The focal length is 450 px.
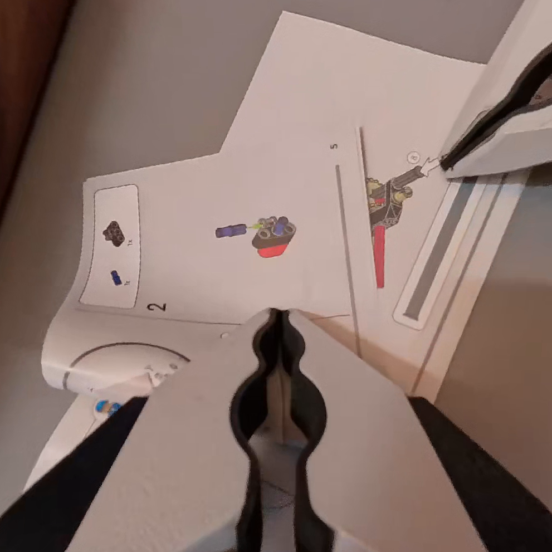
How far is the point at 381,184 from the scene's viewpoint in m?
0.164

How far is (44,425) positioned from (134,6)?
0.167 metres

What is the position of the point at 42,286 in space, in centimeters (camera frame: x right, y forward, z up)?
(-8.7, 17.2, -0.6)

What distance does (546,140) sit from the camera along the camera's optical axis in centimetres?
13.2

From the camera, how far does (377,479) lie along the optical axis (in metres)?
0.072

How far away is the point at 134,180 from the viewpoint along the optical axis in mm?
180

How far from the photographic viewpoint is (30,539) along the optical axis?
6.2 cm

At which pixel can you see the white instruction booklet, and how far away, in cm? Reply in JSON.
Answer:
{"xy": [268, 186], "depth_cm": 17.1}

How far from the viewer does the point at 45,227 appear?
179 millimetres

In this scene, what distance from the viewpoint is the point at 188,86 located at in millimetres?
189

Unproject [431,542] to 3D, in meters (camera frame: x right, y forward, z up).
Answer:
(0.024, 0.061, -0.040)

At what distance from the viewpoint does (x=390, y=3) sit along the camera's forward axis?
186mm
